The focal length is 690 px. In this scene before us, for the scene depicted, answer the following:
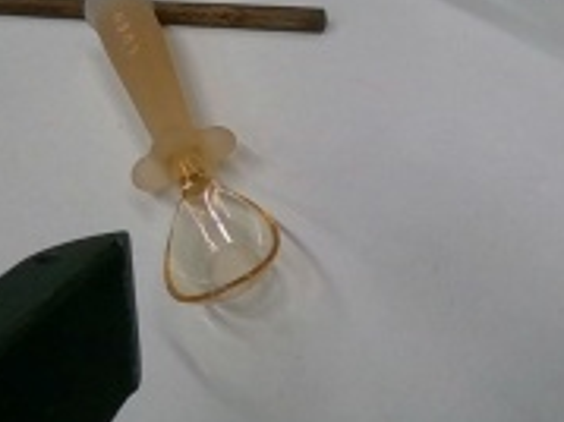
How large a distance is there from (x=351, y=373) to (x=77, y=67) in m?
0.140

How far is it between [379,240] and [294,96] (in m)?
0.059

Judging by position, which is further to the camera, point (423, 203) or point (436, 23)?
point (436, 23)

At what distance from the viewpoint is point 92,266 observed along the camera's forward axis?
0.083 m

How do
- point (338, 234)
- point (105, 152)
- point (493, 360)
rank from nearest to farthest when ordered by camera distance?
point (493, 360) < point (338, 234) < point (105, 152)

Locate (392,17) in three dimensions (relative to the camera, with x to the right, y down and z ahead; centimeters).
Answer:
(3.5, -6.1, 21.2)

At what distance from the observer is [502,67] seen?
0.618ft

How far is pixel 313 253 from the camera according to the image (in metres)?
0.161

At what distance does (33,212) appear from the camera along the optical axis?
0.188m

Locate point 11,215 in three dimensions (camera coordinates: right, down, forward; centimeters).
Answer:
(-6.8, 0.1, 18.9)

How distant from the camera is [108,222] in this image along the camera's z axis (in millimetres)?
180

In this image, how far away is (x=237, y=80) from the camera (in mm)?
207

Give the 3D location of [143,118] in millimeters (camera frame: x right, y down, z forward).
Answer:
(-36, -25, 191)

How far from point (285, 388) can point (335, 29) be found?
0.119 metres

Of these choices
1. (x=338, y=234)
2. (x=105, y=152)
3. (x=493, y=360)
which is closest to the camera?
(x=493, y=360)

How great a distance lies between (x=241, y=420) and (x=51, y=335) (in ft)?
0.239

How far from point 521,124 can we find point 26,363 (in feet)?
0.460

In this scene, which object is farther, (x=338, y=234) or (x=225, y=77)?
(x=225, y=77)

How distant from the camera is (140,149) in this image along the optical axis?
0.195 m

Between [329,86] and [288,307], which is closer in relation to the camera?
[288,307]

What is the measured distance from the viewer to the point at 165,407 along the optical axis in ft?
0.473

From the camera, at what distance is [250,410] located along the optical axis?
14.0 cm

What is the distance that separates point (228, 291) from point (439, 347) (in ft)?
0.154
